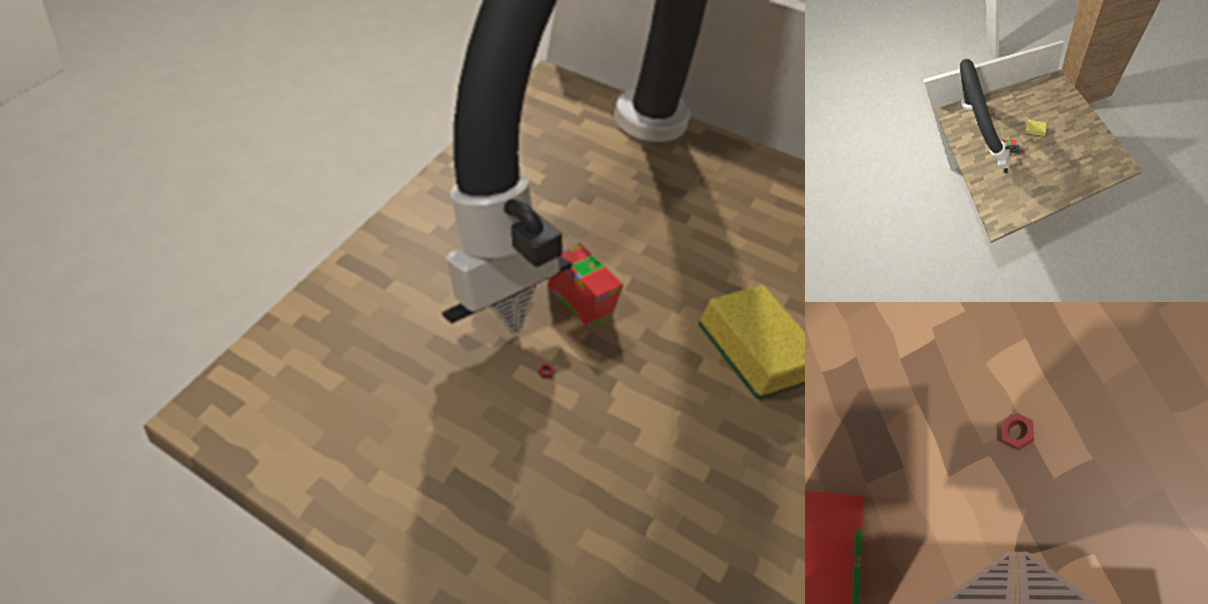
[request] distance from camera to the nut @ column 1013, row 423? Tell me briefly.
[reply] It's roughly 5.3 inches from the lens.
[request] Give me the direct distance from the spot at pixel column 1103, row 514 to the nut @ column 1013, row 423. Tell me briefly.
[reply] ~2.1 inches
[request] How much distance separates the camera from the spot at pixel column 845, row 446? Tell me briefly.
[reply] Approximately 5.8 inches.
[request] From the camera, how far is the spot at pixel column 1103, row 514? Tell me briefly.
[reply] That's 5.1 inches.
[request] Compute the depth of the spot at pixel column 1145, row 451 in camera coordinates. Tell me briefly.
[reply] Around 5.2 inches.
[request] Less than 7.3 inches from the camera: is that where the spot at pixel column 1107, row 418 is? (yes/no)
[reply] Yes.
